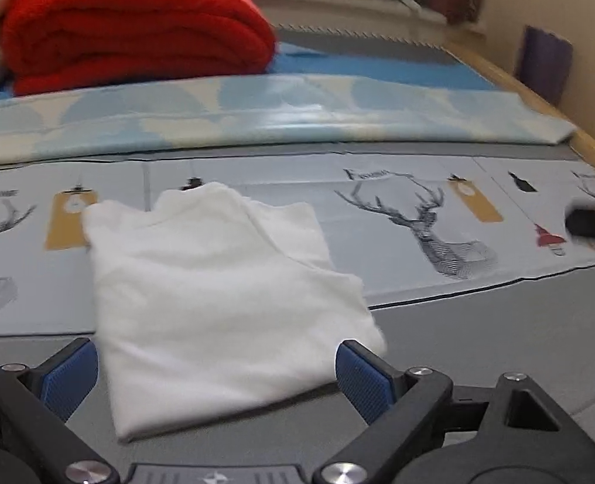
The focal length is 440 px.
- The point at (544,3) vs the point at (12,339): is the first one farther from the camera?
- yes
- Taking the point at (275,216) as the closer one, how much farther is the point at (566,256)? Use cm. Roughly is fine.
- by 8 cm
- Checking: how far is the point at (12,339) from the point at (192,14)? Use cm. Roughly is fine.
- ~68 cm
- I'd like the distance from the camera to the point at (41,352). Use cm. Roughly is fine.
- I'd estimate 36 cm.
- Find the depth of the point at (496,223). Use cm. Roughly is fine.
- 66 cm or so.
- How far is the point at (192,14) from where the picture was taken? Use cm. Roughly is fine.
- 75 cm from the camera.
